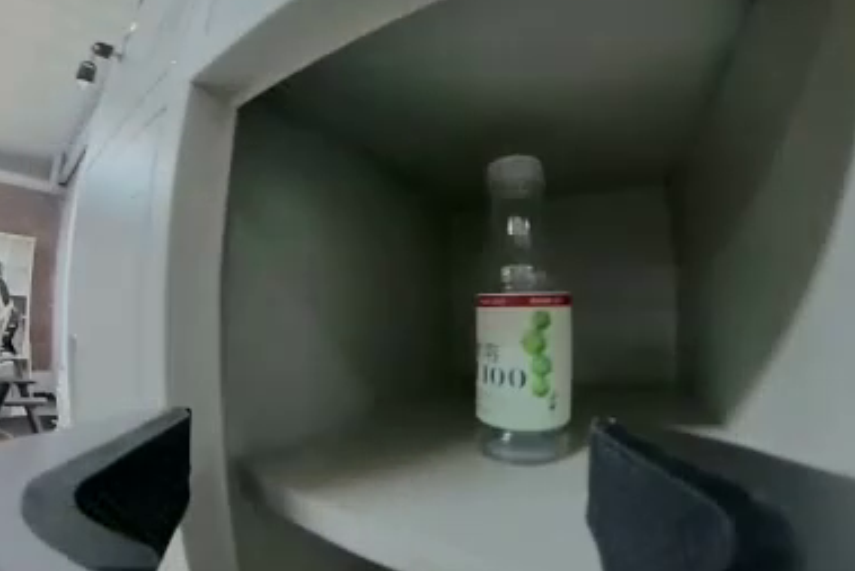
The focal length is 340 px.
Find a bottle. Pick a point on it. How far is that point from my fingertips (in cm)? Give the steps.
Where the fingertips would meet: at (359, 414), depth ≈ 10.7 cm
Bottle: at (522, 314), depth ≈ 18.9 cm
Forward = object depth - fingertip depth = 18.9 - 10.7 = 8.2 cm
Right of the fingertips ≈ 9.0 cm
Down from the fingertips ≈ -1.8 cm
Distance = √(forward² + right² + down²) = √(8.2² + 9.0² + (-1.8)²) = 12.3 cm
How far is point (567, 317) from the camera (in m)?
0.191
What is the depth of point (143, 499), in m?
0.066
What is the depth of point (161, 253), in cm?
14.0
